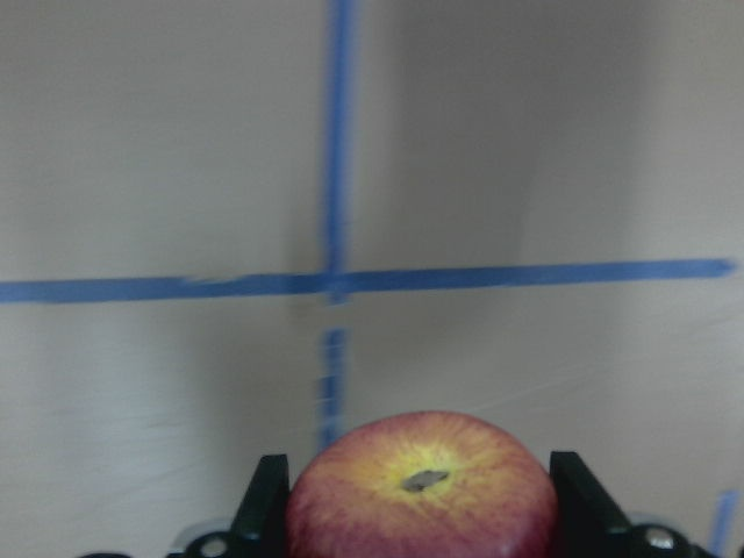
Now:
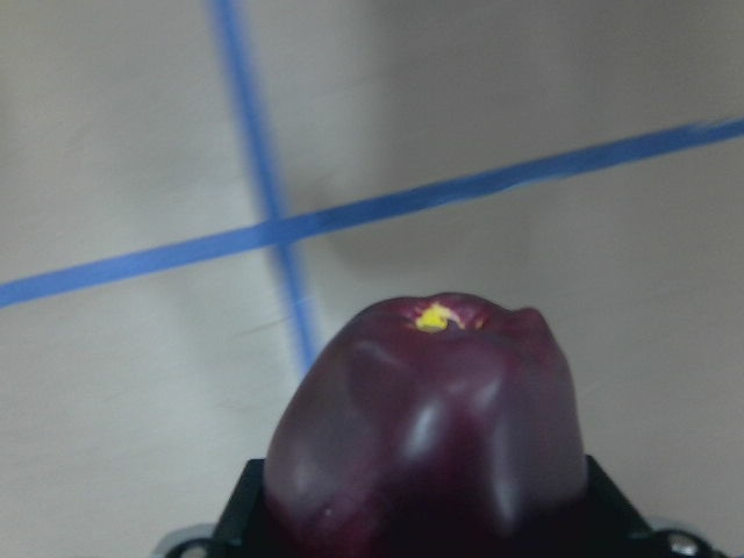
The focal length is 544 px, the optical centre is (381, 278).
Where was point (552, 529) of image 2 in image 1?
out of view
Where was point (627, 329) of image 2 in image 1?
[195, 422]
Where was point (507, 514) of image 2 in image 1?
out of view
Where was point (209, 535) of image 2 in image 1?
on the gripper
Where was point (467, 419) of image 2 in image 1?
out of view
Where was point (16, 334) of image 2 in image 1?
out of view
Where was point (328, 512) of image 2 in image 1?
out of view
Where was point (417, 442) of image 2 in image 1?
out of view
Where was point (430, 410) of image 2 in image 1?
out of view
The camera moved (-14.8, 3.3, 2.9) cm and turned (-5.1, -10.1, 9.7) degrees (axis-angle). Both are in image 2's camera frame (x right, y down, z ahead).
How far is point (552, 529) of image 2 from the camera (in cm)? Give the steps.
In image 1: out of view, so can't triangulate
Depth ≈ 13.0 cm
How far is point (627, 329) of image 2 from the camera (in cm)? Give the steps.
In image 1: (195, 422)
Lens distortion: small
Corrected for the turn = (195, 422) rotated by (5.1, 10.1, -9.7) degrees = (320, 386)
Shift in x = 320 − 627 = -307 px
Pixels from centre = 320 − 381 = -61 px
Depth = (focal length × move right − pixels from centre × move ahead) ÷ shift = (544 × (-14.8) − (-61) × 2.9) ÷ (-307) = (-8051.2 − (-176.9)) ÷ (-307) = -7874.3 ÷ (-307) = 25.6 cm
